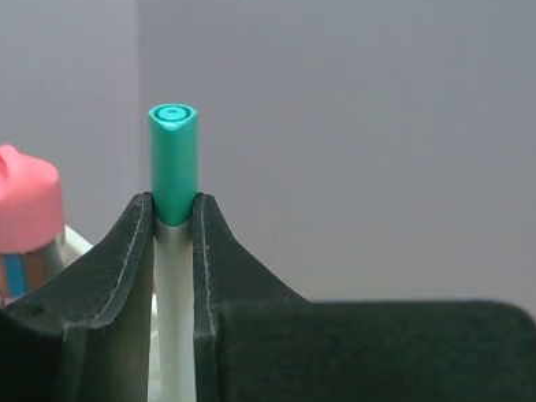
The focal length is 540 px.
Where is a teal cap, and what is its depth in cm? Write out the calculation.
Location: (172, 159)
Opposite edges: (172, 104), (172, 226)
Apparent span = 226 - 104 = 122 px
Actual span ≈ 3.1 cm
Distance from the camera = focal length × actual span / apparent span = 540 × 3.1 / 122 = 13.7 cm
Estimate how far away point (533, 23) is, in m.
0.326
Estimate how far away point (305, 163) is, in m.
0.490
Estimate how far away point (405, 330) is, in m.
0.033
